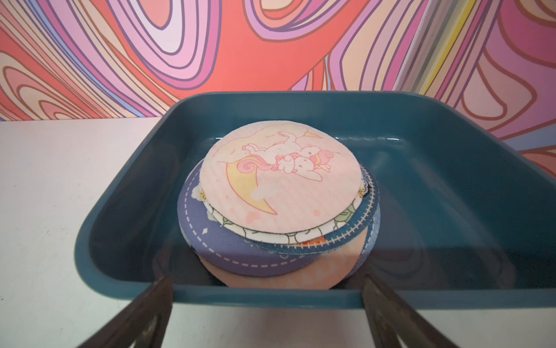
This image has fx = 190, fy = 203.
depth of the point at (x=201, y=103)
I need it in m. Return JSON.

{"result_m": 0.274}

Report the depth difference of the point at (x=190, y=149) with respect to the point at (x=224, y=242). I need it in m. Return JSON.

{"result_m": 0.110}

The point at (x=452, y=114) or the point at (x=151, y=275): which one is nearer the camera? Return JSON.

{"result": "point at (x=151, y=275)"}

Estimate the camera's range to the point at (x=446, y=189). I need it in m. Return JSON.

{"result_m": 0.231}

